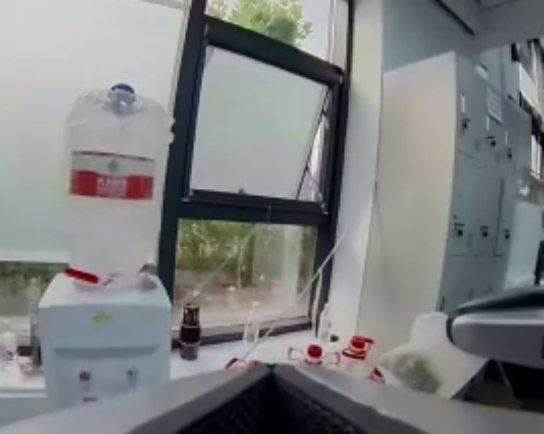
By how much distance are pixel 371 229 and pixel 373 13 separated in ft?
4.203

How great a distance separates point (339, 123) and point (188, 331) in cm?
139.1

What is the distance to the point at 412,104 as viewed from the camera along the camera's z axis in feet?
4.453

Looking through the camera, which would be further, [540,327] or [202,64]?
[202,64]

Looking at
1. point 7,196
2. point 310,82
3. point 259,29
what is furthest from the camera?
point 310,82

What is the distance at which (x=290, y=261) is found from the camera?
5.968ft

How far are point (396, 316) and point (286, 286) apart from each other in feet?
2.254

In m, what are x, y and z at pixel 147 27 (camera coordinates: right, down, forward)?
(-0.573, -0.874, 1.233)

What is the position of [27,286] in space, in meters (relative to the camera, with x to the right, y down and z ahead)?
(-1.055, 0.298, 1.111)

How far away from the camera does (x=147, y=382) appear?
0.680m

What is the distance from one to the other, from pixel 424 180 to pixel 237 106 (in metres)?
0.976

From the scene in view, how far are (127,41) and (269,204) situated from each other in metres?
1.029

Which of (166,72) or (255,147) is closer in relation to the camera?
(166,72)

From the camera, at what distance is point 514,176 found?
155.4cm

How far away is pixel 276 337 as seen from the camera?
1.610m

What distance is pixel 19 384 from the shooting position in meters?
0.823

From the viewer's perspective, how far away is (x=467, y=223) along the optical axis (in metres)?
1.264

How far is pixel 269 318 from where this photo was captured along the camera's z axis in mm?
1703

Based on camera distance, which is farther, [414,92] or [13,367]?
[414,92]

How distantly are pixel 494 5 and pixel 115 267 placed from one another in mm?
3275

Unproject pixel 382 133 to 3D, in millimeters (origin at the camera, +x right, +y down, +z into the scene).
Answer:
(572, -437, 1519)

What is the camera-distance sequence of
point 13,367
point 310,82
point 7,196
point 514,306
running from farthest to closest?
point 310,82, point 7,196, point 13,367, point 514,306

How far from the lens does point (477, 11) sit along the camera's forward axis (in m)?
2.062
